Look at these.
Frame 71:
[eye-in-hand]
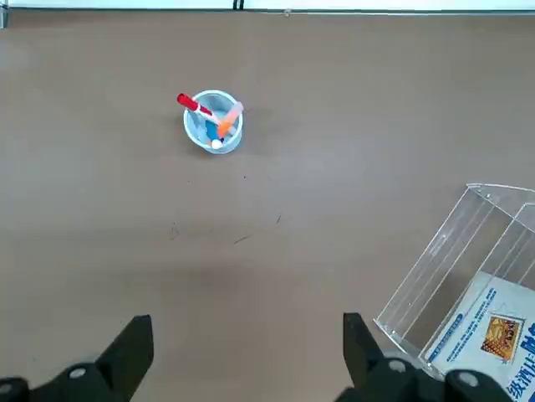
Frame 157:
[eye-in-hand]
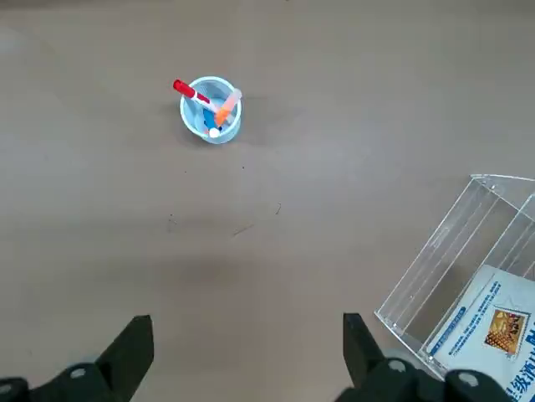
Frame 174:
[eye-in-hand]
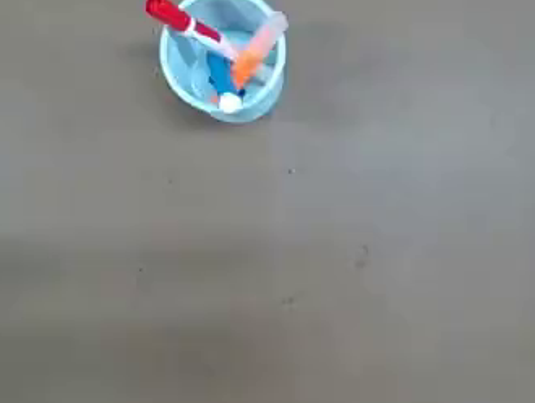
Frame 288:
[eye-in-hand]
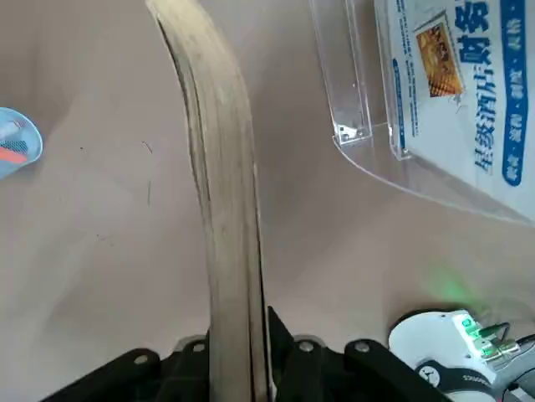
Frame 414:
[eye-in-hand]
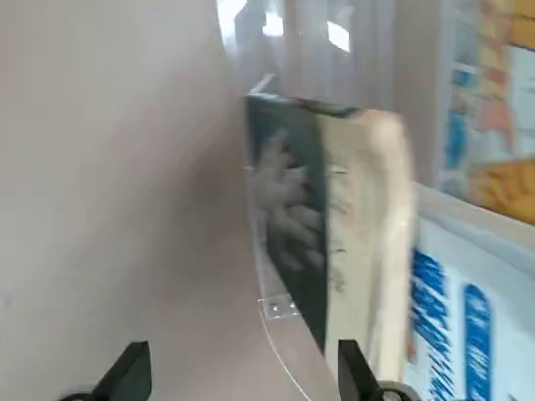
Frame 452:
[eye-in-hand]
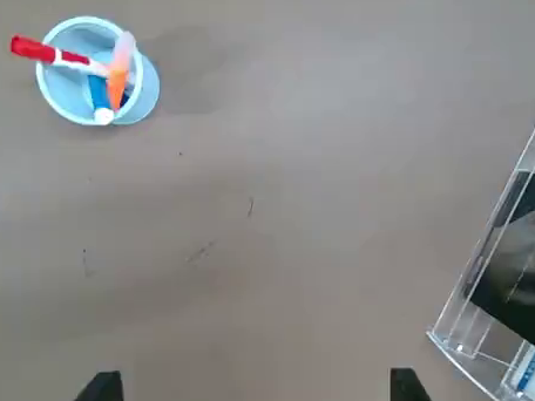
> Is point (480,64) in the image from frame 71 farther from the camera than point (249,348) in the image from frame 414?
yes
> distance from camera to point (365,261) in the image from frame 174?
around 54.0 centimetres
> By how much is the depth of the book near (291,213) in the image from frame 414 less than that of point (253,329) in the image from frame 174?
26.5 centimetres
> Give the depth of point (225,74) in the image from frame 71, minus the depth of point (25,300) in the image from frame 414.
20.7 centimetres
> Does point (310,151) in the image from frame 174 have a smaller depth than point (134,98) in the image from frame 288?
no
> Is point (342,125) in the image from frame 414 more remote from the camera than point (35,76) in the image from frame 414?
no
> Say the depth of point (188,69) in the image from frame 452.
around 49.4 centimetres
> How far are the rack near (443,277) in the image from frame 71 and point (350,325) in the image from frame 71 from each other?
around 57.1 centimetres
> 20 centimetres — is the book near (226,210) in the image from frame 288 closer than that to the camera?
yes
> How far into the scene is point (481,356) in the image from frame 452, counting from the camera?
around 54.0 centimetres
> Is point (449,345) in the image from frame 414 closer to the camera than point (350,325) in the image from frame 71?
no
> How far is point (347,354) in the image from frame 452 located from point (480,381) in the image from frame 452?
around 17.0 centimetres
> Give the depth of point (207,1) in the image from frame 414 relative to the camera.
around 31.3 centimetres
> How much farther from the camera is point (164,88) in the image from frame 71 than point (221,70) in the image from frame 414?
25.9 centimetres
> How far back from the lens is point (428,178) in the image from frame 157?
around 58.8 centimetres
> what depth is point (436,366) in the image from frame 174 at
around 53.6 centimetres
